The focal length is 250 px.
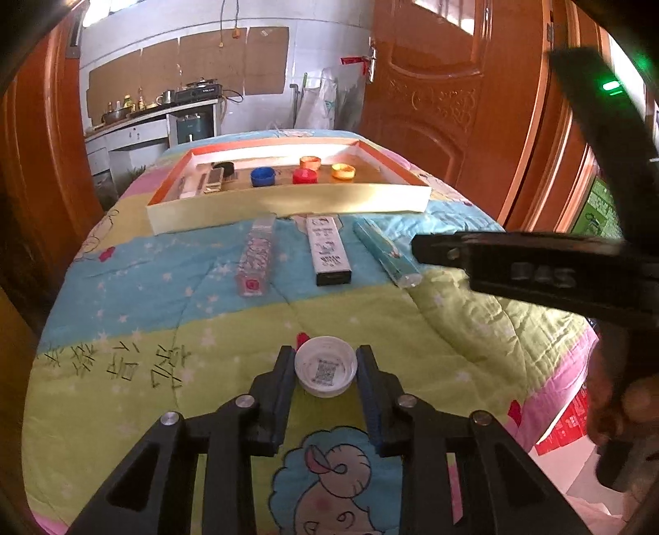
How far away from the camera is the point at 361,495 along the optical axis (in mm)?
83

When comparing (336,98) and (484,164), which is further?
(336,98)

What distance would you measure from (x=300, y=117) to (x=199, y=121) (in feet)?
2.313

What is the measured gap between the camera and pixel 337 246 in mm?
191

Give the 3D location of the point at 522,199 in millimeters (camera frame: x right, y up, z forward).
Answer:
(490, 222, 468)

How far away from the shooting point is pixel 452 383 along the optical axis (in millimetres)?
126

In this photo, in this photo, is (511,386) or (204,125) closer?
(511,386)

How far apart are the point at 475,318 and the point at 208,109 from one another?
6.023ft

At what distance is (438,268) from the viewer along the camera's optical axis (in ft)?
0.637

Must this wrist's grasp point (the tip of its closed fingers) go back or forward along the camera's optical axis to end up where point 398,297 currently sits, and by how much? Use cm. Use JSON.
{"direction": "forward", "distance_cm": 4.1}

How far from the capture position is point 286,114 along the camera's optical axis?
173.0cm

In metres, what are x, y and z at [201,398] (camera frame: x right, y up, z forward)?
(-0.064, -0.057, 0.108)

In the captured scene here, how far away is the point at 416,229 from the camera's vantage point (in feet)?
0.781

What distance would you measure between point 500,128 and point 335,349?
66.9cm

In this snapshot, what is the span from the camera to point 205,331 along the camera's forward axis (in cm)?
13.8

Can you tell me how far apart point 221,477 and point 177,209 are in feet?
0.721

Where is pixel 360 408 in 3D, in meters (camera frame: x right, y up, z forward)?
(0.017, -0.061, 0.116)

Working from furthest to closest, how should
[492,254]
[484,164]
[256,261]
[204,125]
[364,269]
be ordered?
[204,125] > [484,164] > [364,269] > [256,261] > [492,254]

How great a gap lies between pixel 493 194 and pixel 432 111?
345 mm

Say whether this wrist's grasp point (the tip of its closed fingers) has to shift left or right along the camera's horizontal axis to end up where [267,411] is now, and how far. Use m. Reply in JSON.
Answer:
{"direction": "left", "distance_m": 0.019}

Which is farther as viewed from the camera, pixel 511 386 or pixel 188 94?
pixel 188 94

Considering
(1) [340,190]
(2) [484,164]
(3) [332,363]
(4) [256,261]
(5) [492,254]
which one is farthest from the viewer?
(2) [484,164]

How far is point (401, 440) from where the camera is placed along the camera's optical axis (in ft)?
0.207

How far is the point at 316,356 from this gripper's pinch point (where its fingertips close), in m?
0.014

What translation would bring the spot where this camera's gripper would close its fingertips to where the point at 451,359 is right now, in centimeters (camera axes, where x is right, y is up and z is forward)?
(7.6, -0.9, 0.6)

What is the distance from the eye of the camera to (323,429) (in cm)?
10.7

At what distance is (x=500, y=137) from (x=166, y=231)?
2.305ft
